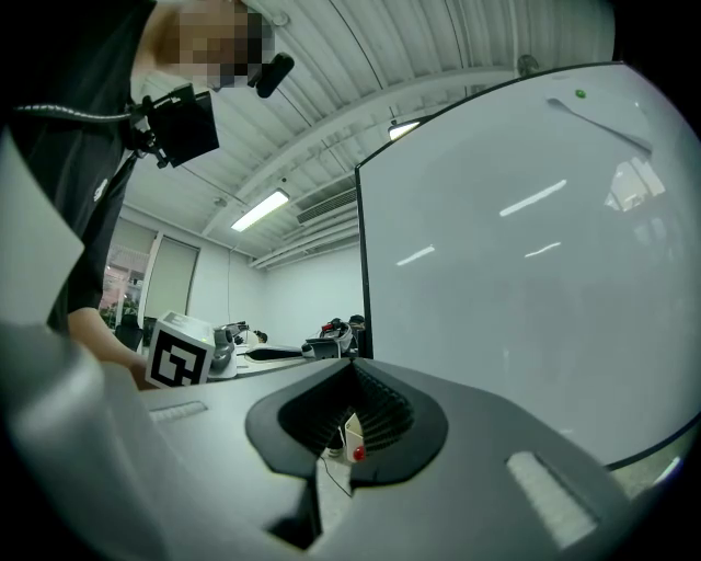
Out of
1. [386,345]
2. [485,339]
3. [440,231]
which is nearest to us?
[485,339]

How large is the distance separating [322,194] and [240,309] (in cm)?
291.7

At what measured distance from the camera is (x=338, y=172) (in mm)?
1722

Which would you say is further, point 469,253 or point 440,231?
point 440,231

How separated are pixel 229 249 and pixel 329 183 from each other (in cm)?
287.0

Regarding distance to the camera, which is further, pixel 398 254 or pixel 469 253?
pixel 398 254

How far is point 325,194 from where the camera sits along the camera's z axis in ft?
6.79

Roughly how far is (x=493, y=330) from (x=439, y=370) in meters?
0.12

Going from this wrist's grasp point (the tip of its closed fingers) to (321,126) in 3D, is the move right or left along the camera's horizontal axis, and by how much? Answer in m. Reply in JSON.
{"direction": "left", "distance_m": 0.255}

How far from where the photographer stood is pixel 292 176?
1738 mm

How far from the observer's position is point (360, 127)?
1.21m

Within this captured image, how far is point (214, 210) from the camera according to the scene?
81.95 inches

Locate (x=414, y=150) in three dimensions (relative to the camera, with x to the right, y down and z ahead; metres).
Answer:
(0.171, -0.359, 0.380)

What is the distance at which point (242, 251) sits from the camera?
3.13 metres

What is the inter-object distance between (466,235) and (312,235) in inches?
99.58

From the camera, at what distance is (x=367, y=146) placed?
4.607 feet

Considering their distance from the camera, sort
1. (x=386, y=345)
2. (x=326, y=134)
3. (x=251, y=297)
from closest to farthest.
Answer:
(x=386, y=345), (x=326, y=134), (x=251, y=297)

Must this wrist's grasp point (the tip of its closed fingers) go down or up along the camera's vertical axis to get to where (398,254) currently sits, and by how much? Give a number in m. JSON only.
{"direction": "up", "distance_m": 0.109}

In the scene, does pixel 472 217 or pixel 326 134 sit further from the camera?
pixel 326 134

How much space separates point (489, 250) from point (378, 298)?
0.25 meters

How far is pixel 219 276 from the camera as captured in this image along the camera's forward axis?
113.83 inches

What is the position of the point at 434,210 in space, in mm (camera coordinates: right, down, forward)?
(176, -148, 324)

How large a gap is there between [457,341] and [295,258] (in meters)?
3.42

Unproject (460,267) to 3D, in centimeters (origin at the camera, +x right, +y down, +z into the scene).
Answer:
(19.7, -2.0, 27.4)

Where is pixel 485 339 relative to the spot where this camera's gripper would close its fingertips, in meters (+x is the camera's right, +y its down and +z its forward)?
(0.228, 0.048, 0.117)

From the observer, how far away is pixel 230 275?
121.55 inches

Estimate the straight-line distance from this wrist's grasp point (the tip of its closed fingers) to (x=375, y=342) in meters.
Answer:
0.29
